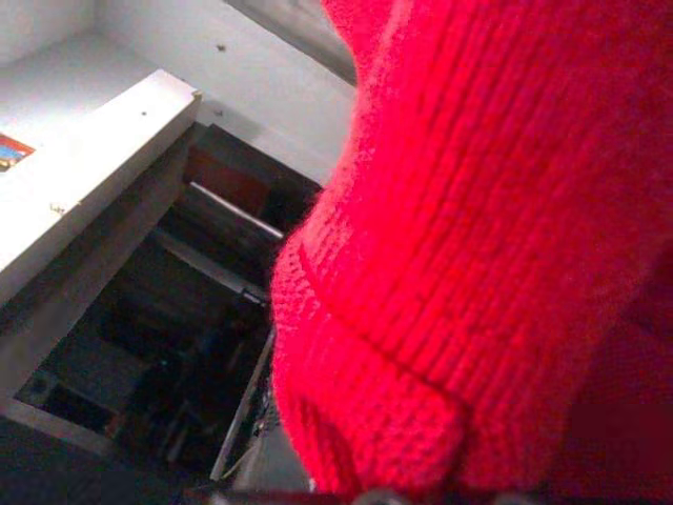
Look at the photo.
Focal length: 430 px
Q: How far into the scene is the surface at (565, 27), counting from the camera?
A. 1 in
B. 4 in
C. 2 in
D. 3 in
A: D.
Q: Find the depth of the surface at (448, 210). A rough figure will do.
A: 3 in.
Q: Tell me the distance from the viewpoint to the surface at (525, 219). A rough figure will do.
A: 3 in.
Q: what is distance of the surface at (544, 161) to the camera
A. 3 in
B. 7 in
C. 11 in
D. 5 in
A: A.
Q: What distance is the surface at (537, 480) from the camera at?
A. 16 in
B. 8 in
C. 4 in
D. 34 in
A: C.
